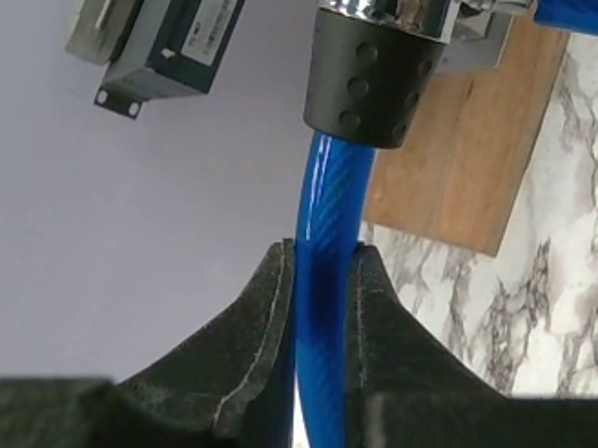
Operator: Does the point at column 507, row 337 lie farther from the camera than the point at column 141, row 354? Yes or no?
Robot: No.
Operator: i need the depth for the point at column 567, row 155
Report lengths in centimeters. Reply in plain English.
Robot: Depth: 55.8 centimeters.
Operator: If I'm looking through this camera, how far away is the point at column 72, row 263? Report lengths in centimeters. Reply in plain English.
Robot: It's about 72.1 centimeters away.
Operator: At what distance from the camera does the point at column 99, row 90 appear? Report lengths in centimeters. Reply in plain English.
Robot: Depth: 69.5 centimeters.
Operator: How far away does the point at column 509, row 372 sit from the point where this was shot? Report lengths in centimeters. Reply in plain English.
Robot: Roughly 54.5 centimeters.
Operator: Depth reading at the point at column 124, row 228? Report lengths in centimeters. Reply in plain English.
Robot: That's 74.1 centimeters.
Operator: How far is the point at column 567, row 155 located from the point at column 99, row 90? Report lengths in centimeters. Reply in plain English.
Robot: It comes to 43.6 centimeters.
